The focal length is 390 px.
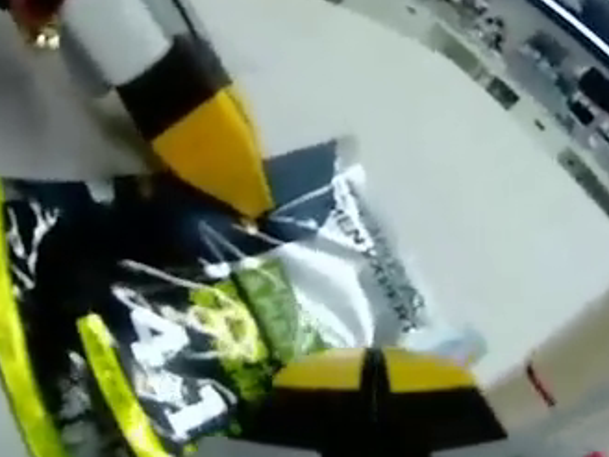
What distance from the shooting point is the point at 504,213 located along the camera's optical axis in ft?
1.38

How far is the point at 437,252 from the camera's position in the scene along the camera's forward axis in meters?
0.28

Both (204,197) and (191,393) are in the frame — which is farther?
(204,197)

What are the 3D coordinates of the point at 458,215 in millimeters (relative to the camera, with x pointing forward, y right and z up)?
(343, 142, 10)

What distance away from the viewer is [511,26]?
3.98m

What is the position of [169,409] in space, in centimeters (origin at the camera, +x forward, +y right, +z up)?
(11.7, -4.8, -6.2)

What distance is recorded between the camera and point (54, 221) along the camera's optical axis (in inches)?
5.25

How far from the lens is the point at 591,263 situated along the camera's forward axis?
0.50m

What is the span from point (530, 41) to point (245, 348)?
526.8 centimetres

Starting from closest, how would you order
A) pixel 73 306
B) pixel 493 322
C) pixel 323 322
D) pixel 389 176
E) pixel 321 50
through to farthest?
1. pixel 73 306
2. pixel 323 322
3. pixel 493 322
4. pixel 389 176
5. pixel 321 50

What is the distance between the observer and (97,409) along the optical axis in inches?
4.09

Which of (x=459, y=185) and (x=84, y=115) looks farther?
(x=459, y=185)

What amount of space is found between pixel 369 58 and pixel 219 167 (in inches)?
18.58

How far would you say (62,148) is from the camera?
0.16 metres

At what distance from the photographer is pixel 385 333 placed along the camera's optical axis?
0.19 meters

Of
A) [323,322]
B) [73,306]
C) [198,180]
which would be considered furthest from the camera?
[323,322]

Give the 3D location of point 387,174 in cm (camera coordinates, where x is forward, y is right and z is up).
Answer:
(31.6, 6.9, 4.4)

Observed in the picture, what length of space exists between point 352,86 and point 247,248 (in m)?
0.31

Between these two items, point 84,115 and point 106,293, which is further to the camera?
point 84,115

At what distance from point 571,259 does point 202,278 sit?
0.51 m

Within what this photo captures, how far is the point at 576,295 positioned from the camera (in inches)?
14.84

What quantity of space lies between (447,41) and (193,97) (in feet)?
8.78

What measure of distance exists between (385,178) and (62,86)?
0.25 m
